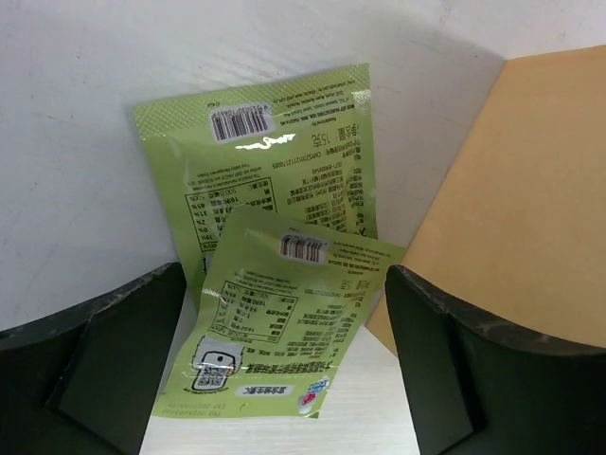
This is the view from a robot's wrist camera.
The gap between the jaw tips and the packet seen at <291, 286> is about 0.9 cm.
